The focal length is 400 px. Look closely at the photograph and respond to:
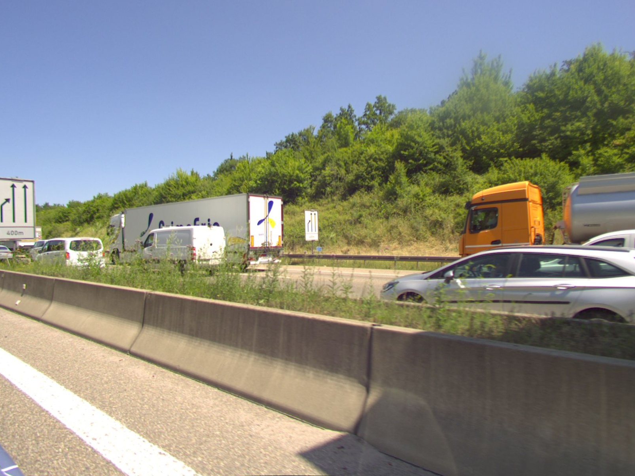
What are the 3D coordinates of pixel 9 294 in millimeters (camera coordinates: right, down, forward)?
(-7374, 1313, 9026)

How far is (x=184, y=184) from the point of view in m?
56.7

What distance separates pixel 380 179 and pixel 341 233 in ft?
24.6

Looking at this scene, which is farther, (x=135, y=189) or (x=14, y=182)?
(x=135, y=189)

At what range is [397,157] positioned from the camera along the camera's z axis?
3569 centimetres

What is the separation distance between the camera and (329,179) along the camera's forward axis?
39.7 meters

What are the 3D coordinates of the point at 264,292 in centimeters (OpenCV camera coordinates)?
(-174, 174, 1286)

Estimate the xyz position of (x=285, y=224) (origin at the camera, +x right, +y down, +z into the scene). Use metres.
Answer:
(-1.73, -0.69, 21.37)

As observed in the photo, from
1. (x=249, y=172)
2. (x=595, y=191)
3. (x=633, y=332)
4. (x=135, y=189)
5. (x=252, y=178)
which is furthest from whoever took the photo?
(x=135, y=189)

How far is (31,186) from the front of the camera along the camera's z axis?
13037 millimetres

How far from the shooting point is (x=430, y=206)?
29.5 meters

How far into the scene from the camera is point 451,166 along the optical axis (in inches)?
1203

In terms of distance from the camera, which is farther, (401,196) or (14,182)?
(401,196)

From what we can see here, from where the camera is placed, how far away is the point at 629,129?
27528 millimetres

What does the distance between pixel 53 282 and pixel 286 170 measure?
35242 mm

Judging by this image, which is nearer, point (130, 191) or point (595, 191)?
point (595, 191)

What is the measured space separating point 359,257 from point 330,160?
65.5 feet

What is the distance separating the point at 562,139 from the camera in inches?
1176

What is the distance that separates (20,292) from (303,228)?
18.3 metres

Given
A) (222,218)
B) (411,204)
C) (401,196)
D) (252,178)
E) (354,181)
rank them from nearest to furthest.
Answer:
(222,218), (411,204), (401,196), (354,181), (252,178)

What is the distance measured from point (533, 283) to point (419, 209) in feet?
78.4

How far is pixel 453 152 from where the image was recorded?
29858 millimetres

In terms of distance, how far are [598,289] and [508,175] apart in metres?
24.1
